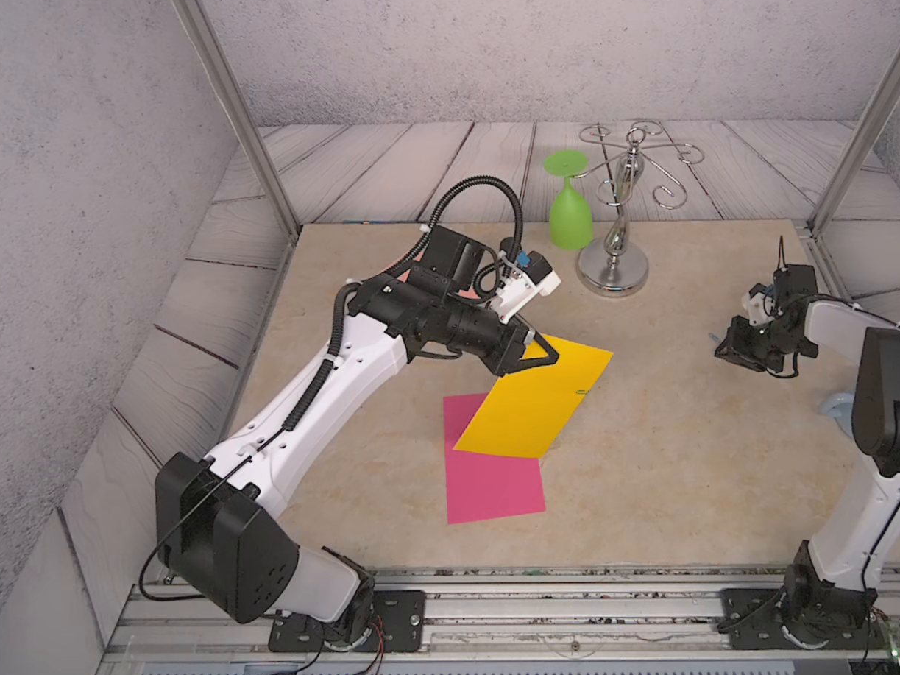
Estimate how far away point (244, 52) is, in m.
0.962
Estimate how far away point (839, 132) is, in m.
1.094
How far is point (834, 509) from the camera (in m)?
0.633
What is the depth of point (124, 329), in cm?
75.3
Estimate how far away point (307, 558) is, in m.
0.542
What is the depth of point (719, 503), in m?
0.851
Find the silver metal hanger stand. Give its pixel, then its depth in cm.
(644, 143), 92.5 cm
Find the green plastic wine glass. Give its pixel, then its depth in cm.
(570, 228), 101.6 cm
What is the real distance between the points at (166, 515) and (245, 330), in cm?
71.3
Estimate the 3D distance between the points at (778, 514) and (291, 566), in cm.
70.1
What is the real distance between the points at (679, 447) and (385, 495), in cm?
47.5
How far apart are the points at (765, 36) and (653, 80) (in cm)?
19.7
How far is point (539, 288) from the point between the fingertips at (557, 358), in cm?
10.7
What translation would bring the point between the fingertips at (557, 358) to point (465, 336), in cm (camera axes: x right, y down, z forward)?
-10.9, -3.9, -8.6
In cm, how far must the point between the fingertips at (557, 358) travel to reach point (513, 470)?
27.7
